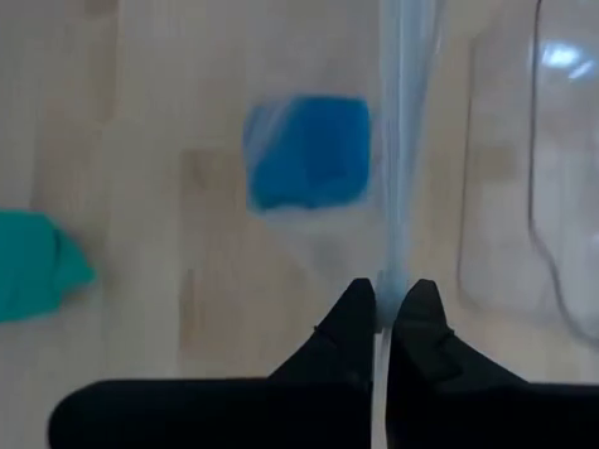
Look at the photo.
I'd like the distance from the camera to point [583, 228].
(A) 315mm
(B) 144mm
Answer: (A)
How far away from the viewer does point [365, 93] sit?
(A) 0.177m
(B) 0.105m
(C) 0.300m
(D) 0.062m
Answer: (C)
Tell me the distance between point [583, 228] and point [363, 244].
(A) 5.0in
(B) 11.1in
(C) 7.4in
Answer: (C)
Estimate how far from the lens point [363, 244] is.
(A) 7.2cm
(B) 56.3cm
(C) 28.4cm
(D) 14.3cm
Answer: (C)
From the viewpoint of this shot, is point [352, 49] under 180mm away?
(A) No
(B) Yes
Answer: (A)
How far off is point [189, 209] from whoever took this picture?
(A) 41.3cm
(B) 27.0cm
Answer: (B)
